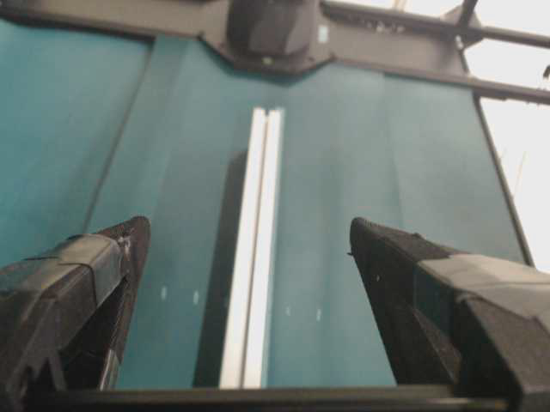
further back: the surface at [58, 85] or the surface at [375, 378] = The surface at [58, 85]
the surface at [170, 198] to the surface at [424, 149] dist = 12.1 inches
the surface at [424, 149] camera depth = 25.5 inches
camera depth of the surface at [88, 64] = 26.1 inches
the surface at [88, 64] to the surface at [58, 85] straight line = 2.0 inches
